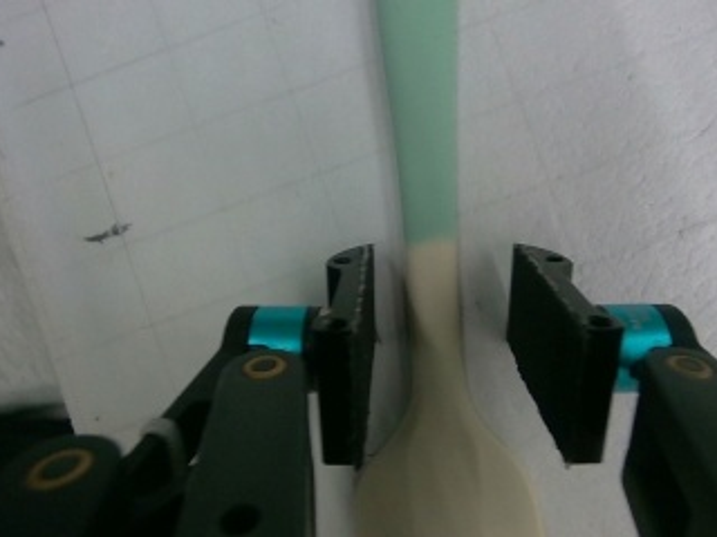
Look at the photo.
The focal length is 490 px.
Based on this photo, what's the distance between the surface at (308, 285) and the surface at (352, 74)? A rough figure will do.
The straight-line distance between the surface at (308, 285) and the surface at (352, 74) is 2in.
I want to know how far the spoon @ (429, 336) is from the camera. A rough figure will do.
The z-distance from the camera to the spoon @ (429, 336) is 4in.
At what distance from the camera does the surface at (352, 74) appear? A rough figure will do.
The camera sees the surface at (352, 74) at a depth of 4in.
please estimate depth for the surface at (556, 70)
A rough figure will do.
From where the picture was taken, the surface at (556, 70) is about 4in away.
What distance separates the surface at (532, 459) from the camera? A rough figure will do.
Relative to the camera, the surface at (532, 459) sits at a depth of 4in.
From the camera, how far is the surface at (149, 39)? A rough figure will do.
Relative to the camera, the surface at (149, 39) sits at a depth of 5in.
